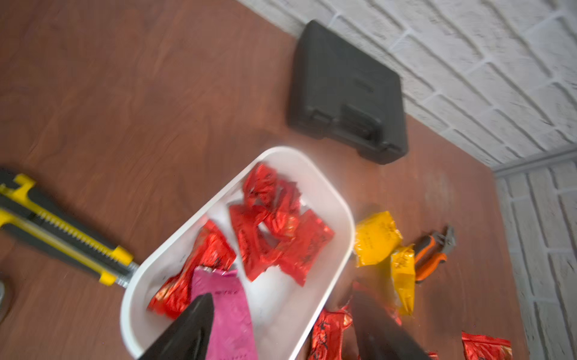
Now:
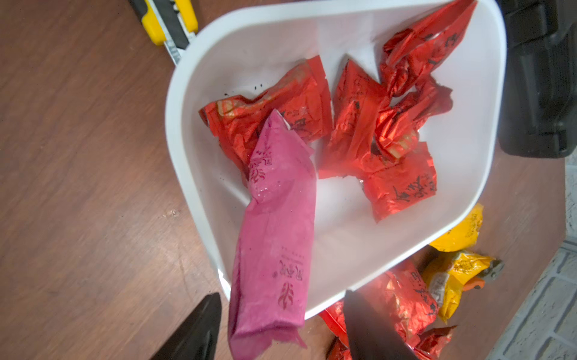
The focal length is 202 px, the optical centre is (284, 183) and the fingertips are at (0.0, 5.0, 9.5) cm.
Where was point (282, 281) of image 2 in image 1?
out of view
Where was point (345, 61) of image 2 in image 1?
[228, 207]
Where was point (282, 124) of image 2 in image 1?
[203, 273]
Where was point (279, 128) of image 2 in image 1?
[201, 278]
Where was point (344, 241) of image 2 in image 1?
[290, 313]
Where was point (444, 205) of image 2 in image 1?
[338, 243]
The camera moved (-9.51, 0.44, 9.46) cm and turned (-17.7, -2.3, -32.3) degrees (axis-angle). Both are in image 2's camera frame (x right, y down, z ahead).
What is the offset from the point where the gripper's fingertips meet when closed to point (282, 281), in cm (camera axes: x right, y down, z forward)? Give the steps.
Same point in image 1: out of view, so can't triangulate
Estimated depth: about 9.1 cm
Right of the camera: about -0.1 cm
Down from the camera: about 4.1 cm
Offset = (right, down, depth) - fingertips = (-0.1, 4.1, 9.1) - (0.0, 5.0, 9.5) = (-0.1, -0.9, -0.4) cm
Would the fingertips close on that exact spot? maybe
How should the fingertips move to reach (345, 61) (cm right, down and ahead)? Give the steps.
Same point in image 1: (228, 207)
Lens distortion: small
Without the rotation = (228, 207) rotated by (17.7, 2.3, 32.3) degrees = (248, 115)
Parallax in x = 248 - 345 = -97 px
Pixels from centre = 248 - 284 = -36 px
Depth = (focal length * move right - pixels from centre * move ahead) / parallax = (202 * (-9.51) - (-36) * 9.46) / (-97) = (-1921.02 - (-340.56)) / (-97) = -1580.46 / (-97) = 16.3 cm
Right of the camera: about 4.9 cm
Down from the camera: about -9.2 cm
Offset = (right, down, depth) - fingertips = (4.9, -9.2, 16.3) - (0.0, 5.0, 9.5) = (4.9, -14.2, 6.8) cm
Would the fingertips close on that exact spot? no
